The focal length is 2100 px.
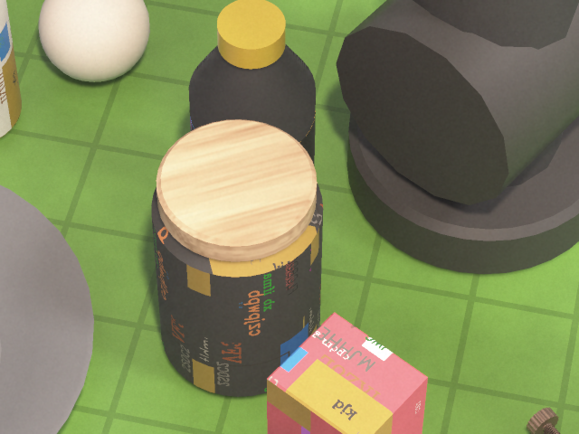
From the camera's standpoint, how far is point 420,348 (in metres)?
0.99

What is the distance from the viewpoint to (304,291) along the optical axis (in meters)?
0.92

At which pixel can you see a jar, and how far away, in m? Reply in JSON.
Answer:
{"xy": [236, 253], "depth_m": 0.882}

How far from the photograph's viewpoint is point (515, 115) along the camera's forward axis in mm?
923

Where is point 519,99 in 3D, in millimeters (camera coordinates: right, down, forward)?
(101, -52, 925)

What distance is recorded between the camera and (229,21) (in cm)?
91.8

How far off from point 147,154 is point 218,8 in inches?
4.12

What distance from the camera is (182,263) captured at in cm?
89.6

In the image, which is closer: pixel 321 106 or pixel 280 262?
pixel 280 262

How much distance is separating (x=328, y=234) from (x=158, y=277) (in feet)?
0.41

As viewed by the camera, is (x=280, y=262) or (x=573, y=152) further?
(x=573, y=152)

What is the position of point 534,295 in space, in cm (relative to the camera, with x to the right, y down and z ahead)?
(11.7, 3.8, 100.9)

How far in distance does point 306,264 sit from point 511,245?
0.425 ft

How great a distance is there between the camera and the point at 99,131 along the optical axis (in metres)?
1.07

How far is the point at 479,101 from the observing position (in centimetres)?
91.5

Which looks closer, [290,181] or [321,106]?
[290,181]

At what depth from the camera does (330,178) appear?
1.05m

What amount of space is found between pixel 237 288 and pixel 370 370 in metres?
0.16
